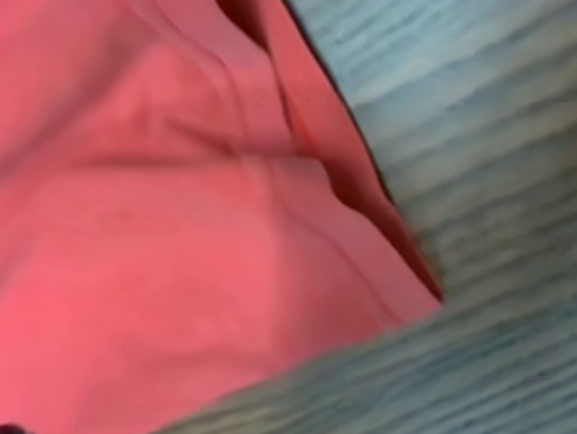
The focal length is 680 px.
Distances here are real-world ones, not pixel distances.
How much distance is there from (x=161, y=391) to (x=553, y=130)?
0.450 feet

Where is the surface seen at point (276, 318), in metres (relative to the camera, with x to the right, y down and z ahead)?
(-0.003, 0.029, 0.193)

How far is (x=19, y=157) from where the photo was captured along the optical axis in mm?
206

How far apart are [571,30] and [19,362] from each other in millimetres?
191

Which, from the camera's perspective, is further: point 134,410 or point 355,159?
point 134,410

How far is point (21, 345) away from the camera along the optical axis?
0.731 ft

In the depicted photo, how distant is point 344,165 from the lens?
0.579ft

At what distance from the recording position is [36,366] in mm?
223

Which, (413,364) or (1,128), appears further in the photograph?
(1,128)

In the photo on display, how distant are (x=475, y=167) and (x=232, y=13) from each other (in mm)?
74

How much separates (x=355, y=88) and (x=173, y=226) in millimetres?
66

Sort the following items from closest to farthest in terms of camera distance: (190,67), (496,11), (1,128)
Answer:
1. (496,11)
2. (190,67)
3. (1,128)

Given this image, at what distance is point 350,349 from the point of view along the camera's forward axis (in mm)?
189

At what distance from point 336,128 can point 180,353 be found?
0.084 metres

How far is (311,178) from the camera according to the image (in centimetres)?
18.0

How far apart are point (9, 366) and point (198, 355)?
68 mm

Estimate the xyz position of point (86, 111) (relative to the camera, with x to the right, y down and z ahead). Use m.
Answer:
(-0.057, -0.030, 0.195)

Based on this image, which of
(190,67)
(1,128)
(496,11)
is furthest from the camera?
(1,128)

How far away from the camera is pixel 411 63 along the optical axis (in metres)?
0.166

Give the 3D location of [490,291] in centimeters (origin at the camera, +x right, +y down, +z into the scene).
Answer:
(5.3, 1.9, 17.3)

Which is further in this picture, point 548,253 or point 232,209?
point 232,209

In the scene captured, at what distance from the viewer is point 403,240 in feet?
0.580

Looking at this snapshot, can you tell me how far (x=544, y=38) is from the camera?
15.5 cm
